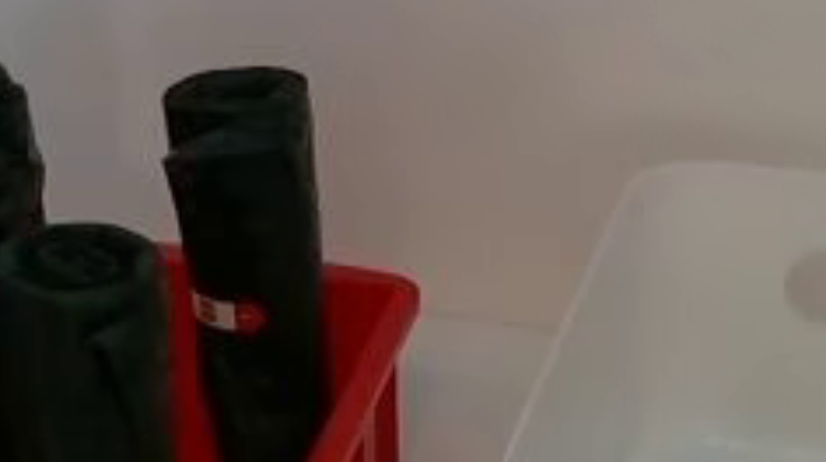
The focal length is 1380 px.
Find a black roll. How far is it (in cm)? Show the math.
Pixel: (239, 124)
Edge pixels: (194, 298), (319, 288)
Size in pixels = √((319 − 194)² + (298 − 288)²) = 125 px
True size ≈ 4.2 cm
Depth = focal length × true size ÷ size in pixels = 1380 × 4.2 ÷ 125 = 46.4 cm
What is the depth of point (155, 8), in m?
0.62
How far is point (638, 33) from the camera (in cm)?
56.0
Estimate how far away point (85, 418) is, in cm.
33.4
